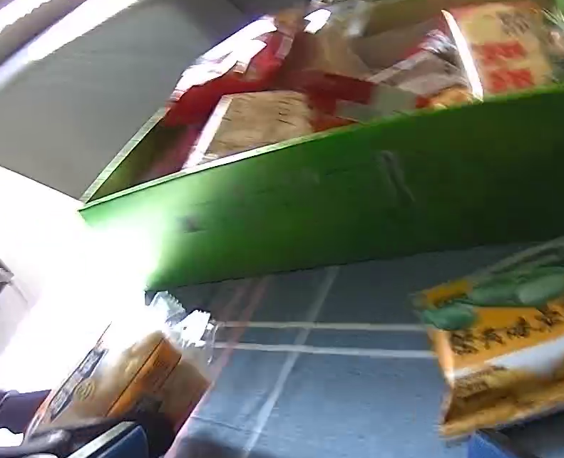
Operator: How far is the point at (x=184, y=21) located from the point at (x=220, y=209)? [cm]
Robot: The distance is about 38.0 cm.
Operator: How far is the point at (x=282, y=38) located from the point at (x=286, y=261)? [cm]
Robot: The distance is about 15.3 cm.
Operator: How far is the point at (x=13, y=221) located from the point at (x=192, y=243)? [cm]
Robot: The distance is about 109.9 cm.
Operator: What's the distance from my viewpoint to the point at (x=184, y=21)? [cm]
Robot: Maybe 54.9 cm.
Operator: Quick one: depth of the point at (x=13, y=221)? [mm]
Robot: I'd estimate 1186 mm.
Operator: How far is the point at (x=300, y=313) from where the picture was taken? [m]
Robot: 0.239 m.
